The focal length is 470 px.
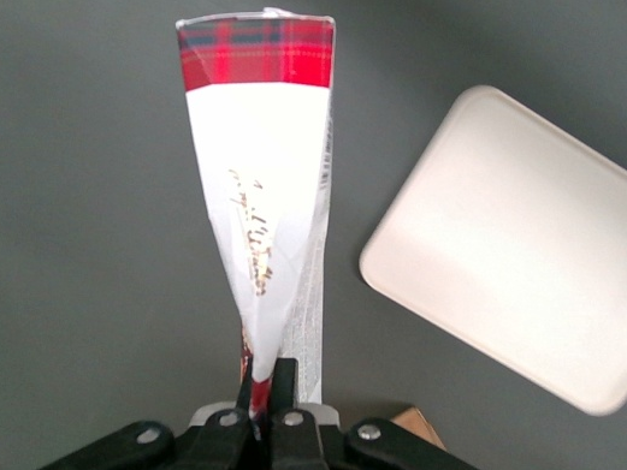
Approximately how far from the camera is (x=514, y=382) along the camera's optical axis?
23.28 inches

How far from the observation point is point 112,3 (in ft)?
1.67

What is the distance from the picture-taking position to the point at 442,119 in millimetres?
528

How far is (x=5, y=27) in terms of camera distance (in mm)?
514

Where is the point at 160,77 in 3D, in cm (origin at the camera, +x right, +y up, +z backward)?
(-17.4, 17.9, -52.3)

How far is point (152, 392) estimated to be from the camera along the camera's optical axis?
60.2 centimetres

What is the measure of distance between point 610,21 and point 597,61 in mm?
43

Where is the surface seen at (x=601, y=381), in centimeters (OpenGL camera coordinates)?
(35.8, -18.3, -58.8)

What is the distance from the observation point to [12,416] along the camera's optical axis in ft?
2.01

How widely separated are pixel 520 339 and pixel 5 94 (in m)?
0.68

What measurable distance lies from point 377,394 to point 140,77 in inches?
18.88

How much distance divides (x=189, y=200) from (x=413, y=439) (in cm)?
48.2

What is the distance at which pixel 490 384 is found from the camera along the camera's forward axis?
59.2cm

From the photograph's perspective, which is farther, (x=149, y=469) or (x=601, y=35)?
(x=601, y=35)

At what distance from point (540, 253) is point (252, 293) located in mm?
511

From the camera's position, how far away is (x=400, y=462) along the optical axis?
3.89 inches

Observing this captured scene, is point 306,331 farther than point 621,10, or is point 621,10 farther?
point 621,10

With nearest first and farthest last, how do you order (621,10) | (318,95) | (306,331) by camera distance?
(318,95) → (306,331) → (621,10)

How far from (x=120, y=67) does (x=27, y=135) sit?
0.459ft

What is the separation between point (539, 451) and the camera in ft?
2.00

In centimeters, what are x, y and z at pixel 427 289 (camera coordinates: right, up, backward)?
(13.7, -6.5, -56.6)

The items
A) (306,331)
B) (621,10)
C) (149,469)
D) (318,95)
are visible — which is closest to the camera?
(149,469)
